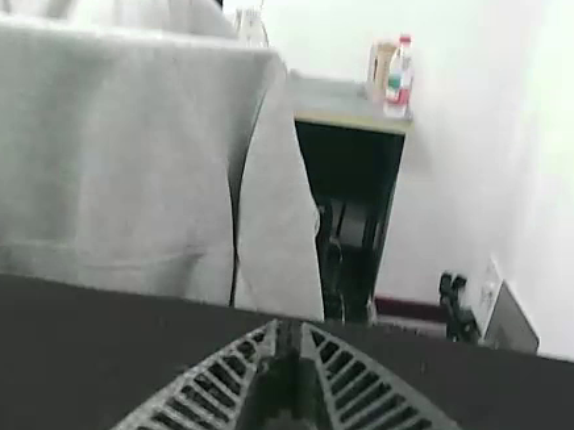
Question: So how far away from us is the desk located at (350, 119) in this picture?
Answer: Depth: 1.62 meters.

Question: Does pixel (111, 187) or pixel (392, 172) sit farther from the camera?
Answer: Looks like pixel (392, 172).

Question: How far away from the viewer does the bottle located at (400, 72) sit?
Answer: The bottle located at (400, 72) sits about 1.72 meters away.

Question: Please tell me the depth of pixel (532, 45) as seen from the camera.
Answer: 1.71 meters from the camera.

